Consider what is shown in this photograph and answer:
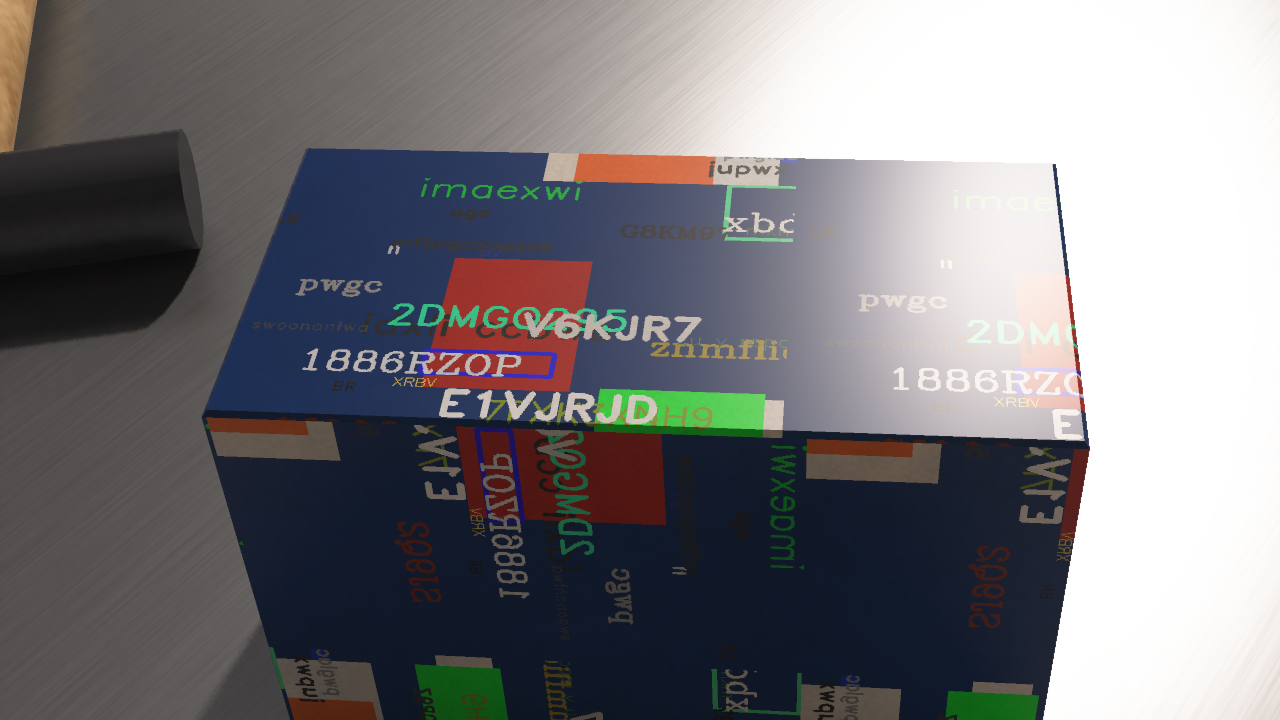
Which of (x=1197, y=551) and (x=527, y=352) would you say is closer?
(x=527, y=352)

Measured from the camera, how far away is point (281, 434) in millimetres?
265

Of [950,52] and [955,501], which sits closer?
[955,501]

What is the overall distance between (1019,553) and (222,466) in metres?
0.119

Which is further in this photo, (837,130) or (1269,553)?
(837,130)

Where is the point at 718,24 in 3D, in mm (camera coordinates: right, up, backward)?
(20, 87, -472)

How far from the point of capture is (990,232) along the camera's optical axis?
0.286 meters

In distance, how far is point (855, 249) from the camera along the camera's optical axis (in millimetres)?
285

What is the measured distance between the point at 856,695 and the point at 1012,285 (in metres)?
0.071

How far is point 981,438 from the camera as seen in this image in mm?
253

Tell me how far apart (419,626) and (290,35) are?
0.762ft

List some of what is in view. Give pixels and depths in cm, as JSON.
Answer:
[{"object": "box", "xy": [657, 437], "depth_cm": 25.8}]

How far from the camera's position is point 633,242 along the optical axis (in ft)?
0.946

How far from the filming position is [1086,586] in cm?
32.9

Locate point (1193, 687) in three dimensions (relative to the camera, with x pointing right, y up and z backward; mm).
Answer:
(95, -56, -312)

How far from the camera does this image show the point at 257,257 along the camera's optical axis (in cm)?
41.0

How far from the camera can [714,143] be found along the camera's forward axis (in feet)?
1.424

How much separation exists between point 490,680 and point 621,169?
88 millimetres
